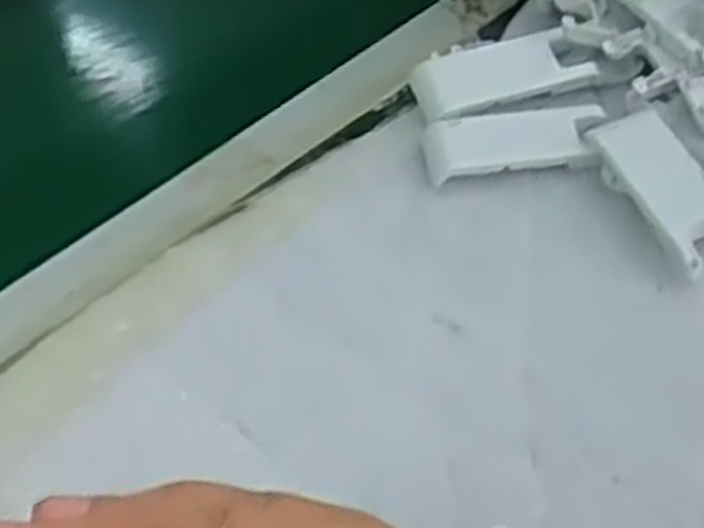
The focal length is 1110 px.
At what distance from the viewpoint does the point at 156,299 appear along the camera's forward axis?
52.2 cm

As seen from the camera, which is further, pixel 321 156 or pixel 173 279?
pixel 321 156

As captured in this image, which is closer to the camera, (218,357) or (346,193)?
(218,357)

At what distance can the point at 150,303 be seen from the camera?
521 mm

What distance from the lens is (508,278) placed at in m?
0.530

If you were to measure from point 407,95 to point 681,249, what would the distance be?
0.178 metres

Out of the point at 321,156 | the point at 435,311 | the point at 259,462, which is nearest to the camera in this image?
the point at 259,462

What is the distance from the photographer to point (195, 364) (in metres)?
0.500

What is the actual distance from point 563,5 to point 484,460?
0.936 ft

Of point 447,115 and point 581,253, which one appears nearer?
point 581,253

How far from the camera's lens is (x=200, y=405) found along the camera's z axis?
488 mm

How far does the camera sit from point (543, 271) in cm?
53.1

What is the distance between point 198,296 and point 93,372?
0.058 m

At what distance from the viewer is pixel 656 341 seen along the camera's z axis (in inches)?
19.89

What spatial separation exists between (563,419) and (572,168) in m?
0.145

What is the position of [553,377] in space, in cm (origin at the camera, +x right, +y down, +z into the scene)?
(9.0, 5.1, 49.1)

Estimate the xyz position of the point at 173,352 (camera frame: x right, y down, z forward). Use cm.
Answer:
(-7.9, 4.0, 50.4)

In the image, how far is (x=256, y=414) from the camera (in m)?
0.481

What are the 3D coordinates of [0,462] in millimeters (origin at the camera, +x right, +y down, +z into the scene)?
(-147, 84, 481)

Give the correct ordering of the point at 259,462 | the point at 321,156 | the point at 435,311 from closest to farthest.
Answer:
the point at 259,462, the point at 435,311, the point at 321,156

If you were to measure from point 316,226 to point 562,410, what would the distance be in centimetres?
15.4

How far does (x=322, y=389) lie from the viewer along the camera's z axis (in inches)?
19.04
